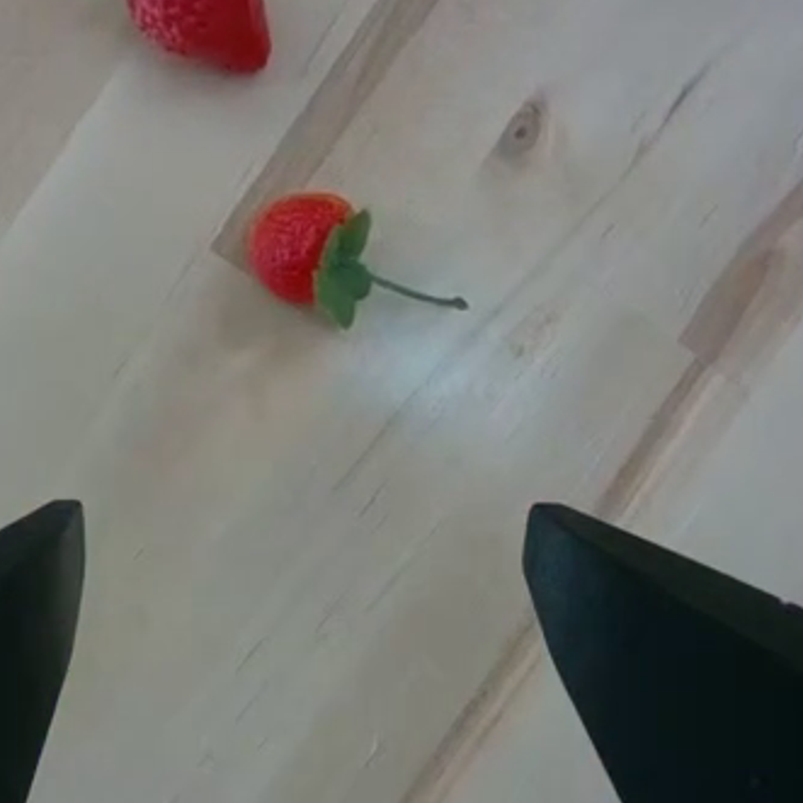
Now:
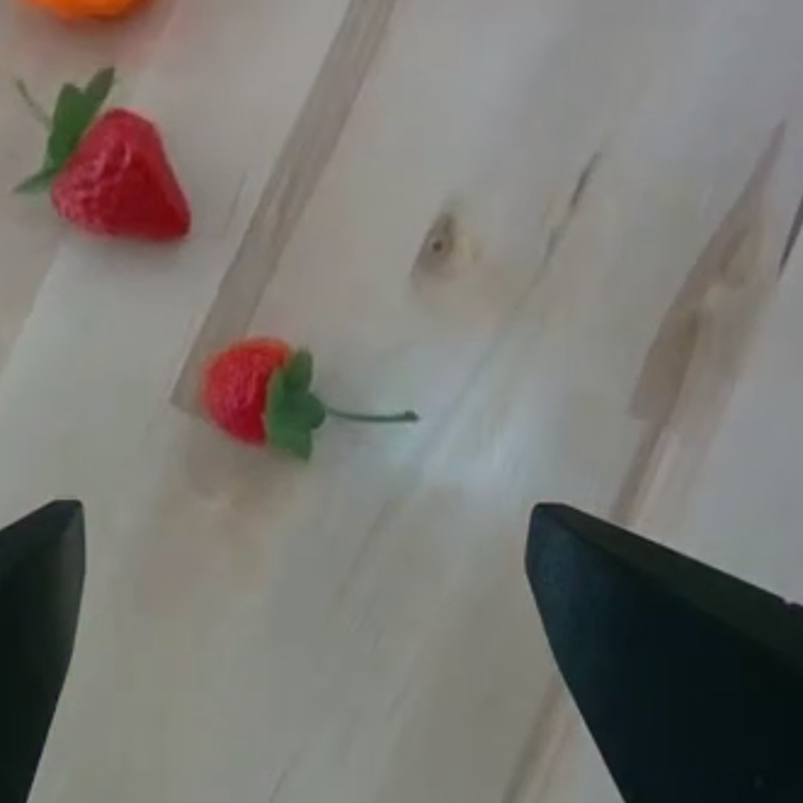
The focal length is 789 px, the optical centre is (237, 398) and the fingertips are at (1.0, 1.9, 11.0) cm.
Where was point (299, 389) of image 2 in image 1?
[351, 254]
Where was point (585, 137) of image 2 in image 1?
[699, 45]
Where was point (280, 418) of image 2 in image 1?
[331, 278]
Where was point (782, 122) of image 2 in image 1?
out of view
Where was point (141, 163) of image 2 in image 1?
out of view
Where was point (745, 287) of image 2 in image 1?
out of view
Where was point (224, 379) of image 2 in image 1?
[277, 229]
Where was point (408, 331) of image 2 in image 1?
[473, 215]
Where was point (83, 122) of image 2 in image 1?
out of view
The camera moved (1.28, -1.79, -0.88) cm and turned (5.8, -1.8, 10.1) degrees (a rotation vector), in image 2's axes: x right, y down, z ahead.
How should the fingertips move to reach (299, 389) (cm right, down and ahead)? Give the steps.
In image 1: (351, 254)
Lens distortion: small
Corrected for the turn = (351, 254) rotated by (-5.8, 1.8, -10.1) degrees = (355, 315)
Parallax in y = 315 − 389 = -74 px
Pixels from centre = 315 − 398 = -83 px
Depth = (focal length × move down − pixels from centre × move ahead) ÷ parallax = (789 × (-1.79) − (-83) × (-0.88)) ÷ (-74) = (-1412.31 − 73.04) ÷ (-74) = -1485.35 ÷ (-74) = 20.1 cm
Right of the camera = (x − centre x) × depth ÷ focal length = (299 − 237) × 20.1 ÷ 789 = 1.6 cm
Down from the camera = (y − centre y) × depth ÷ focal length = (389 − 398) × 20.1 ÷ 789 = -0.2 cm
Offset = (right, down, depth) − fingertips = (1.6, -0.2, 20.1) − (1.0, 1.9, 11.0) = (0.6, -2.1, 9.1) cm
Between the fingers? no
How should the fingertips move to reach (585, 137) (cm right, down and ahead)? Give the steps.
In image 1: (699, 45)
Lens distortion: small
Corrected for the turn = (699, 45) rotated by (-5.8, 1.8, -10.1) degrees = (651, 57)
Parallax in y = 57 − 137 = -80 px
Pixels from centre = 57 − 398 = -341 px
Depth = (focal length × move down − pixels from centre × move ahead) ÷ parallax = (789 × (-1.79) − (-341) × (-0.88)) ÷ (-80) = (-1412.31 − 300.08) ÷ (-80) = -1712.39 ÷ (-80) = 21.4 cm
Right of the camera ≈ 9.6 cm
Down from the camera ≈ -7.2 cm
Offset = (right, down, depth) − fingertips = (9.6, -7.2, 21.4) − (1.0, 1.9, 11.0) = (8.6, -9.1, 10.4) cm
Between the fingers? no
